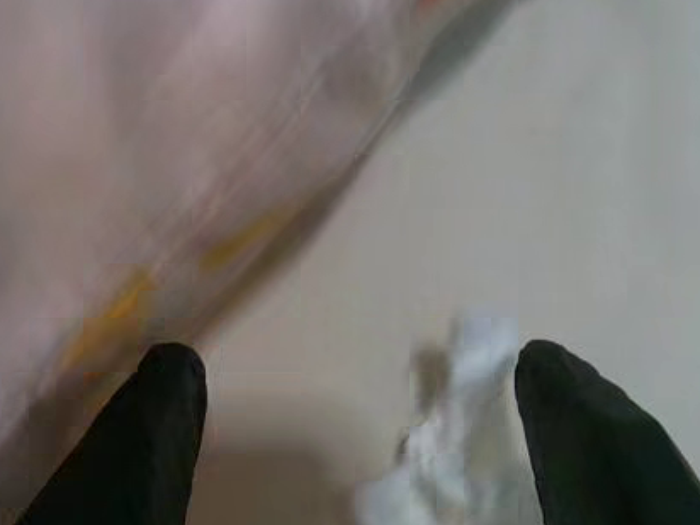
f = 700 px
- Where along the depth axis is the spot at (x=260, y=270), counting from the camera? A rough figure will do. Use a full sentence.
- Looking through the camera, the spot at (x=260, y=270) is about 0.14 metres away.
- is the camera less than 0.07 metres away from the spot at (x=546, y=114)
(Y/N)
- N
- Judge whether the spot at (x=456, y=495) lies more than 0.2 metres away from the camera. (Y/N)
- N
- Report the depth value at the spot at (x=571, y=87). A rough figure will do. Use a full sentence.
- Relative to the camera, the spot at (x=571, y=87) sits at a depth of 0.17 metres.
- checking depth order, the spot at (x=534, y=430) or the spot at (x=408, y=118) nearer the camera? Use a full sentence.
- Out of the spot at (x=534, y=430) and the spot at (x=408, y=118), closest to the camera is the spot at (x=534, y=430).
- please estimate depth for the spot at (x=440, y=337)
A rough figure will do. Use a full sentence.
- The distance between the camera and the spot at (x=440, y=337) comes out to 0.14 metres.
